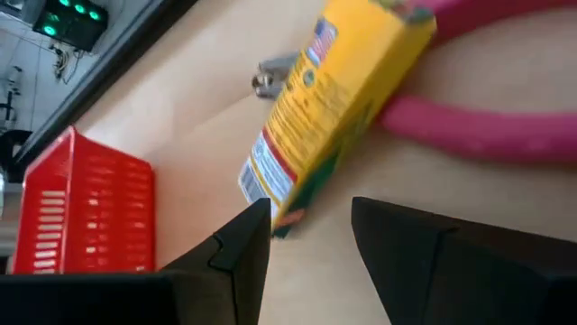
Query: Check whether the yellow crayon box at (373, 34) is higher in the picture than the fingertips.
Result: Yes.
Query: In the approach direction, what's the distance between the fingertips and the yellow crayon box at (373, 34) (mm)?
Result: About 7 millimeters.
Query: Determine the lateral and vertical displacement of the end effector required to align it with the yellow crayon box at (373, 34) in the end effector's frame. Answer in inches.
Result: You'd move 0.7 inches to the right and 2.4 inches up.
